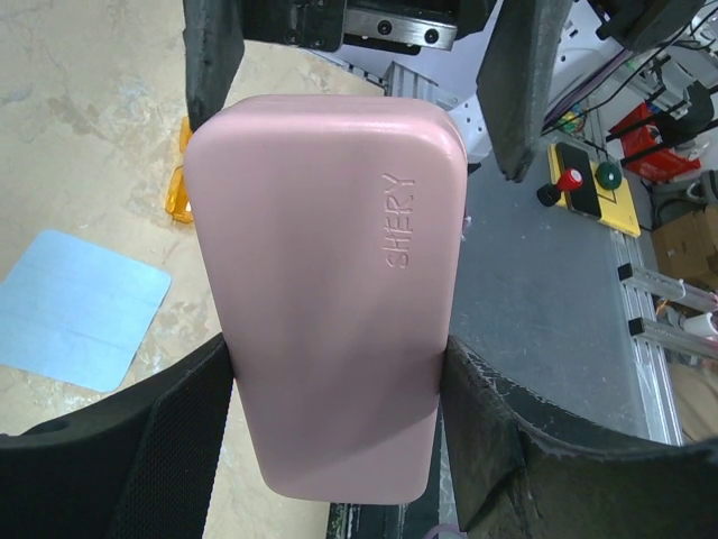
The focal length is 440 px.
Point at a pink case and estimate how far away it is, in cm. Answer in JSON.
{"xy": [328, 197], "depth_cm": 9.9}
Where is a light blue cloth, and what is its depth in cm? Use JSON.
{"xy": [81, 303], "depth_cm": 43.6}
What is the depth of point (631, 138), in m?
2.375
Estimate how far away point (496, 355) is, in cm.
62.9
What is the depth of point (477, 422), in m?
0.097
